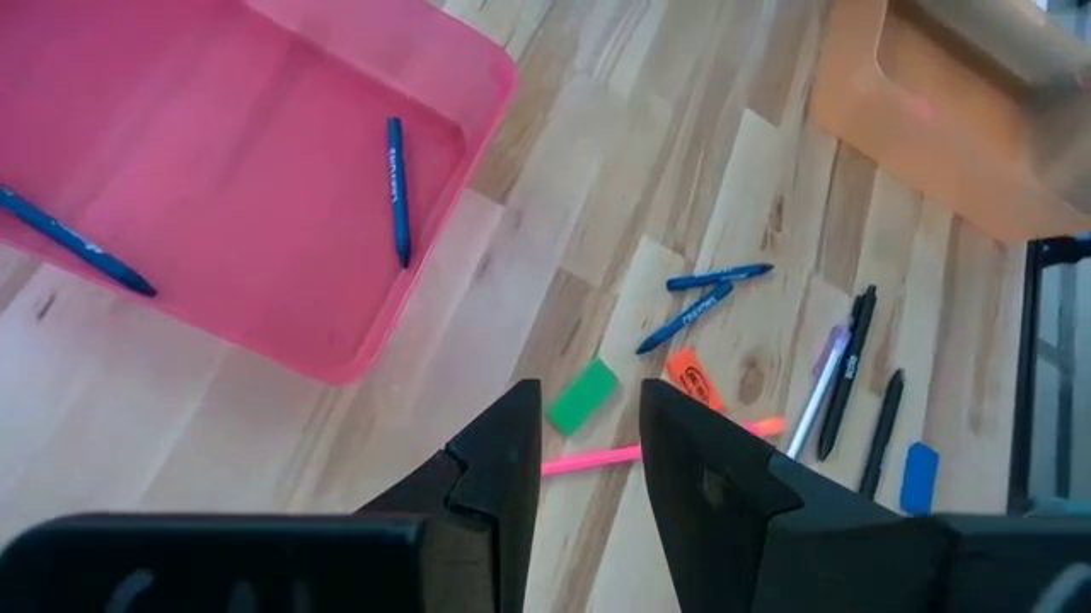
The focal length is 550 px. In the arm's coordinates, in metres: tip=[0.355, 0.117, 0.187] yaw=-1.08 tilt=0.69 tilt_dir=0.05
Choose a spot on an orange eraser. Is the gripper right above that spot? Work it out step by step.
Orange eraser: pixel (687, 373)
Going straight down, the gripper lands at: (445, 441)
Error right in the image ≈ 0.148 m
Error up in the image ≈ 0.042 m
Image right, in the arm's axes = (cos(yaw), sin(yaw)) = (cos(-1.08), sin(-1.08)) = (0.471, -0.882)
Image up, in the arm's axes = (-sin(yaw), cos(yaw)) = (0.882, 0.471)
Move = error right · image right + error up · image up = 0.148 · (0.471, -0.882) + 0.042 · (0.882, 0.471) = (0.107, -0.111) m
Goal = tip + move = (0.355, 0.117) + (0.107, -0.111) = (0.462, 0.006) m
Length of the move = √(0.107² + (-0.111)²) = 0.154 m
Lined up (within 0.02 m)? 0.154 ≥ 0.02, so no
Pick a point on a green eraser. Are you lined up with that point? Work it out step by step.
Green eraser: pixel (588, 390)
Going straight down, the gripper lands at: (445, 441)
Error right in the image ≈ 0.083 m
Error up in the image ≈ 0.030 m
Image right, in the arm's axes = (cos(yaw), sin(yaw)) = (cos(-1.08), sin(-1.08)) = (0.471, -0.882)
Image up, in the arm's axes = (-sin(yaw), cos(yaw)) = (0.882, 0.471)
Move = error right · image right + error up · image up = 0.083 · (0.471, -0.882) + 0.030 · (0.882, 0.471) = (0.066, -0.059) m
Goal = tip + move = (0.355, 0.117) + (0.066, -0.059) = (0.421, 0.058) m
Length of the move = √(0.066² + (-0.059)²) = 0.089 m
Lined up (within 0.02 m)? 0.089 ≥ 0.02, so no
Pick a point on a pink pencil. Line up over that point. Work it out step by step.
Pink pencil: pixel (597, 458)
Going straight down, the gripper lands at: (445, 441)
Error right in the image ≈ 0.087 m
Error up in the image ≈ -0.009 m
Image right, in the arm's axes = (cos(yaw), sin(yaw)) = (cos(-1.08), sin(-1.08)) = (0.471, -0.882)
Image up, in the arm's axes = (-sin(yaw), cos(yaw)) = (0.882, 0.471)
Move = error right · image right + error up · image up = 0.087 · (0.471, -0.882) + (-0.009) · (0.882, 0.471) = (0.033, -0.081) m
Goal = tip + move = (0.355, 0.117) + (0.033, -0.081) = (0.388, 0.036) m
Length of the move = √(0.033² + (-0.081)²) = 0.087 m
Lined up before the move (within 0.02 m)? 0.087 ≥ 0.02, so no
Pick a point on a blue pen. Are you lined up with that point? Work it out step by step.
Blue pen: pixel (115, 273)
Going straight down, the gripper lands at: (445, 441)
Error right in the image ≈ -0.157 m
Error up in the image ≈ 0.074 m
Image right, in the arm's axes = (cos(yaw), sin(yaw)) = (cos(-1.08), sin(-1.08)) = (0.471, -0.882)
Image up, in the arm's axes = (-sin(yaw), cos(yaw)) = (0.882, 0.471)
Move = error right · image right + error up · image up = -0.157 · (0.471, -0.882) + 0.074 · (0.882, 0.471) = (-0.009, 0.173) m
Goal = tip + move = (0.355, 0.117) + (-0.009, 0.173) = (0.346, 0.290) m
Length of the move = √((-0.009)² + 0.173²) = 0.173 m
Lined up (within 0.02 m)? 0.173 ≥ 0.02, so no
